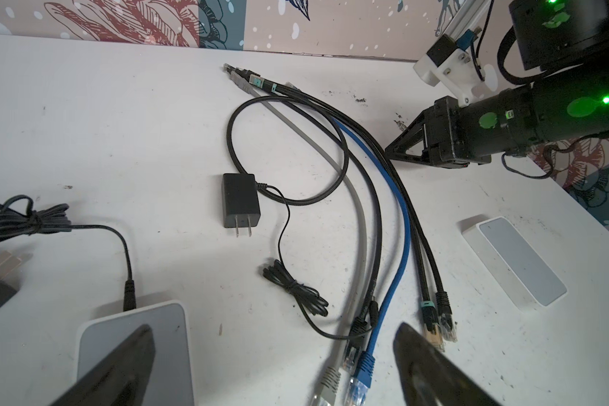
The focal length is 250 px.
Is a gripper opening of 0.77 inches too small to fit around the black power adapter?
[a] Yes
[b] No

[a]

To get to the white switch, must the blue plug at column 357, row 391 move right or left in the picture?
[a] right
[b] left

[b]

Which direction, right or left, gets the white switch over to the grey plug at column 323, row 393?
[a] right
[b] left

[a]

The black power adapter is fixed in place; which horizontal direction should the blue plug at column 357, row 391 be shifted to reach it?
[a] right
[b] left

[b]

